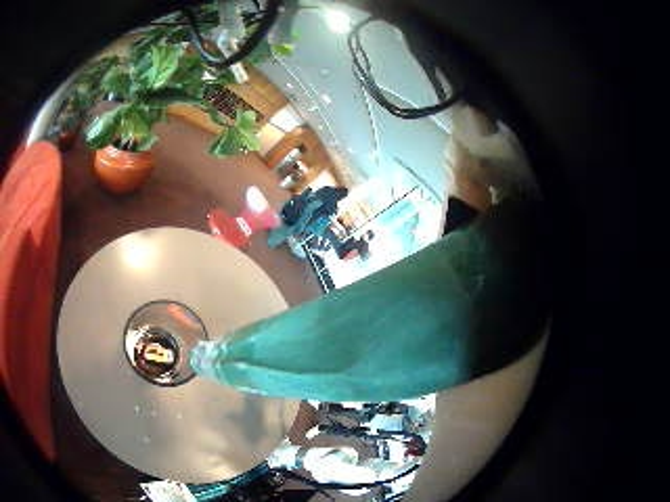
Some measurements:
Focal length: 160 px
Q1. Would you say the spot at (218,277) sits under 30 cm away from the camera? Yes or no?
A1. No.

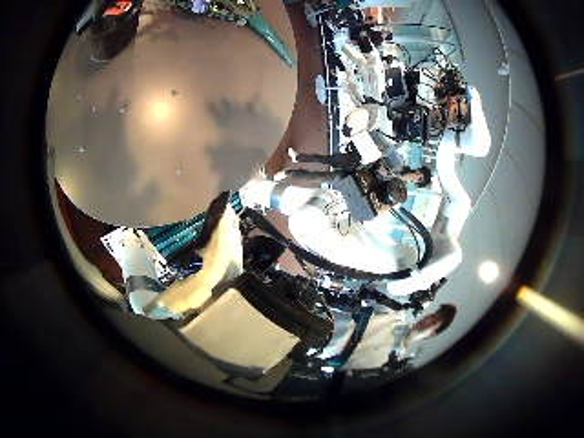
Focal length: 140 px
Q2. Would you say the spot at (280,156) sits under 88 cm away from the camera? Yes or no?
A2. No.

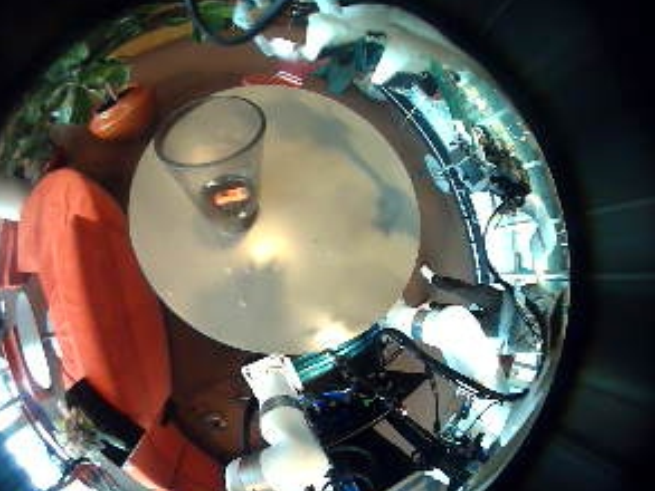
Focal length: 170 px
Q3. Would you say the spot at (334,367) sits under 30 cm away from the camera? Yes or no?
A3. No.

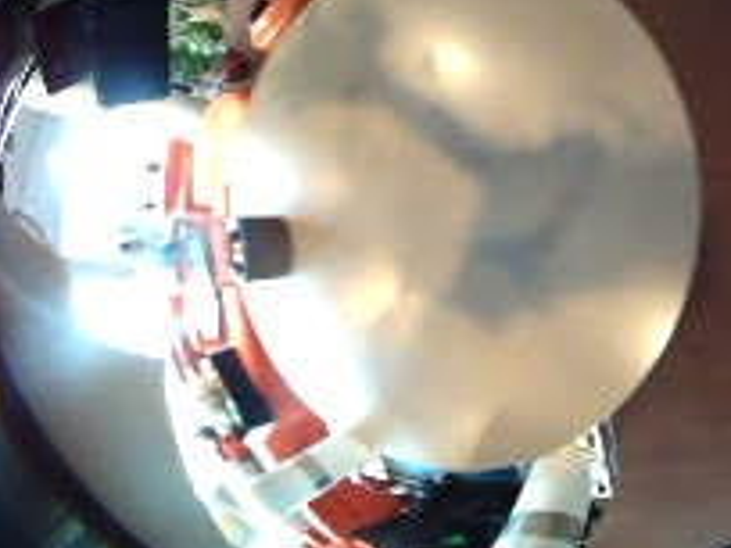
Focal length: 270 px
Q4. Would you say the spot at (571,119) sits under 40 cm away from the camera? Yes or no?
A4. Yes.

